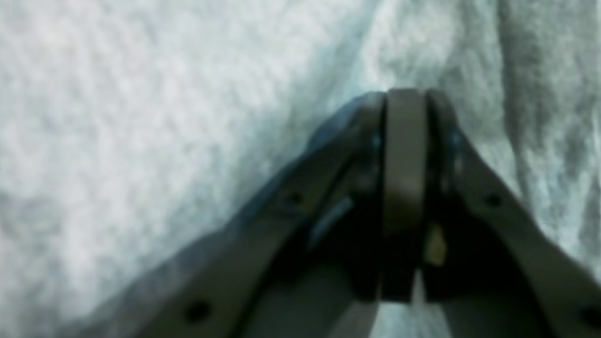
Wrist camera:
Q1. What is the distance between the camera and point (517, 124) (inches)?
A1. 5.6 in.

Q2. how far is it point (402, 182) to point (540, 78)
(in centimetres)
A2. 7.5 cm.

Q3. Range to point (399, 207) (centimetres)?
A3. 9.7 cm.

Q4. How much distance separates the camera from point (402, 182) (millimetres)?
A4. 96 mm.

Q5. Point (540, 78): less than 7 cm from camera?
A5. No.

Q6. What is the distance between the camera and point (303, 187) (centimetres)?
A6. 9.2 cm.

